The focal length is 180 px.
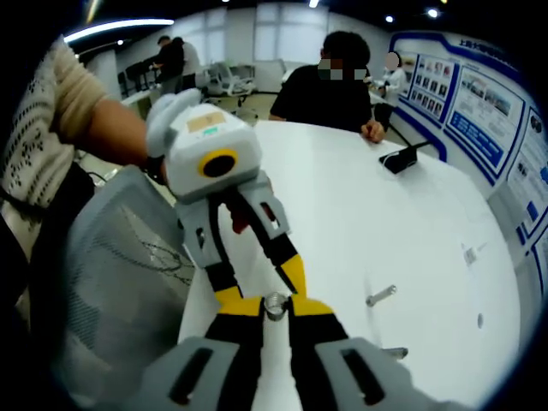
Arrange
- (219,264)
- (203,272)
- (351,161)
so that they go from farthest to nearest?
1. (351,161)
2. (203,272)
3. (219,264)

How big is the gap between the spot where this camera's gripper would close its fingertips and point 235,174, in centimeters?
9.8

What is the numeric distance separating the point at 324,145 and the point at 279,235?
41.2 centimetres

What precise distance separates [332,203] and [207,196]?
24.8cm

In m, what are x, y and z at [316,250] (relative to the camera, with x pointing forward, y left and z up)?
(0.263, -0.059, -0.059)

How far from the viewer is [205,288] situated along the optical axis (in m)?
0.214

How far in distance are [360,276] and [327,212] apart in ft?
0.417

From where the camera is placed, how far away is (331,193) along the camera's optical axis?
350 mm

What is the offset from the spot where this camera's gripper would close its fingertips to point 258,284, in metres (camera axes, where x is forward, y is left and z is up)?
(0.099, 0.029, -0.035)

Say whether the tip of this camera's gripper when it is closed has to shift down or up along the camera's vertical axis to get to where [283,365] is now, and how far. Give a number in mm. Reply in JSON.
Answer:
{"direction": "down", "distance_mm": 118}

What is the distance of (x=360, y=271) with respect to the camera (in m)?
0.241

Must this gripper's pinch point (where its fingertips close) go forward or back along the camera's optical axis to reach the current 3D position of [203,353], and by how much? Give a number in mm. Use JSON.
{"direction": "back", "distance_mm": 81}

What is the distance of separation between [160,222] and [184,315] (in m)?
0.127

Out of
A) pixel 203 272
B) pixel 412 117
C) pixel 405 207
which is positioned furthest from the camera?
pixel 412 117

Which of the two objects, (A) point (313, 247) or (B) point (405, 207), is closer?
(A) point (313, 247)

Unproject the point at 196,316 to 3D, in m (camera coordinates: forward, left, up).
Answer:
(0.186, 0.103, -0.135)

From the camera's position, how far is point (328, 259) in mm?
254

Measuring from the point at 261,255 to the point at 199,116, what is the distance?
20.1 centimetres

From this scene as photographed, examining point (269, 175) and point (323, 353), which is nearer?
point (323, 353)

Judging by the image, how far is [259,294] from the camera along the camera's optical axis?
8.49 inches

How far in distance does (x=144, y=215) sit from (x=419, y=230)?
490mm

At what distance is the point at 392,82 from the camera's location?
1395mm

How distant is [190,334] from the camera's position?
16.9cm

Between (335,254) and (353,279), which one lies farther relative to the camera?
(335,254)

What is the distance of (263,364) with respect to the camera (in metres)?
0.154

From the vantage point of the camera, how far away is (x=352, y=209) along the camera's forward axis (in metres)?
0.325

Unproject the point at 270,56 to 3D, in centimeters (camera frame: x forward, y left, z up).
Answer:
(303.4, 15.9, 358.8)
